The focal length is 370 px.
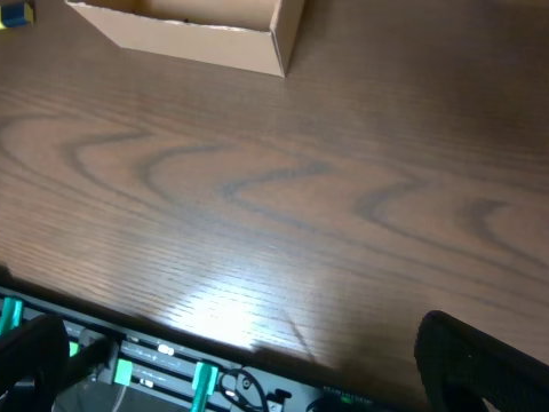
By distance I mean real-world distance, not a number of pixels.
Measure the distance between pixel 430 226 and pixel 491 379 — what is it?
0.312 m

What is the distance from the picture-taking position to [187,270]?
15.24 inches

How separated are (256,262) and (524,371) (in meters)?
0.319

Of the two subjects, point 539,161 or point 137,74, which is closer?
point 539,161

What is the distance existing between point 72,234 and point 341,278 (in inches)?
11.77

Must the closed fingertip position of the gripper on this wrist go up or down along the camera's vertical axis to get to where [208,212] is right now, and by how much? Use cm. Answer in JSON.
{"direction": "up", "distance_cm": 2.8}

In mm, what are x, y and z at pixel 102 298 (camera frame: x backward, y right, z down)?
(-397, -193, 103)

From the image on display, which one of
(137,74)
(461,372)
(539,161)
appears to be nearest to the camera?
(461,372)

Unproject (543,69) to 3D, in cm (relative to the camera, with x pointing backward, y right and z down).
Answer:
(-35.4, 24.0, -12.3)

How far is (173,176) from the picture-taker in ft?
1.280

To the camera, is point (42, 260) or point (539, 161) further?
point (42, 260)

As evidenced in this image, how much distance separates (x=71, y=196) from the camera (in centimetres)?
40.3

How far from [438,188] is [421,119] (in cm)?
6.7

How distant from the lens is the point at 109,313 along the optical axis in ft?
1.300

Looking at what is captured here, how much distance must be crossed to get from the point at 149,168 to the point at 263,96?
0.474 feet

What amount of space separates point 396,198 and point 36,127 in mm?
408

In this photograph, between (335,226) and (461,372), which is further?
(335,226)

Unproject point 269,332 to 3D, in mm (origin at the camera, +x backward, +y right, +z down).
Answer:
(-377, -6, 128)

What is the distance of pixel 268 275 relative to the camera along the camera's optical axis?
37.8cm

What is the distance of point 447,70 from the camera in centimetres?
36.3

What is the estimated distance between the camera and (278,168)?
378mm

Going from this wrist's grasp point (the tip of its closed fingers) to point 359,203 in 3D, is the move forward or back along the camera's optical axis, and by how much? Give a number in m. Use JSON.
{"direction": "forward", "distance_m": 0.275}

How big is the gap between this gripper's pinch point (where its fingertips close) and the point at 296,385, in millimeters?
287

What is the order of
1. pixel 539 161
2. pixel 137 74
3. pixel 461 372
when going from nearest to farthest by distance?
pixel 461 372 → pixel 539 161 → pixel 137 74

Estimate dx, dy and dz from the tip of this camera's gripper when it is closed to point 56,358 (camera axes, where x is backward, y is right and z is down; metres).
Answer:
(0.006, -0.046, 0.004)

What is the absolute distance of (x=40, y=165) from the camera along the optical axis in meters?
0.408

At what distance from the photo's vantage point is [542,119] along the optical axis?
354mm
